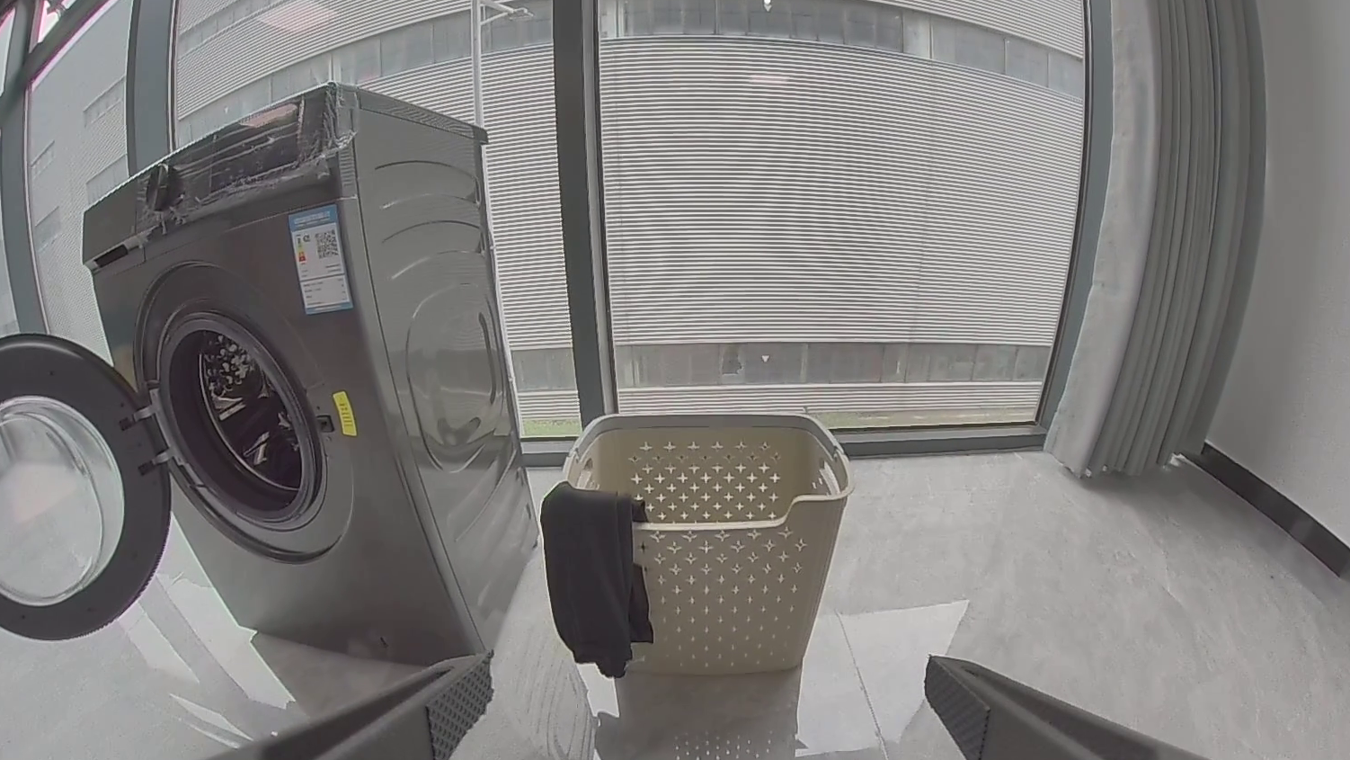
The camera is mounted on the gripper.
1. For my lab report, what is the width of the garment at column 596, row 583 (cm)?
12.0 centimetres wide.
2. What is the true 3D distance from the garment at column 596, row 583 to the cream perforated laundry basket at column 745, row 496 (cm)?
35.6 centimetres or so.
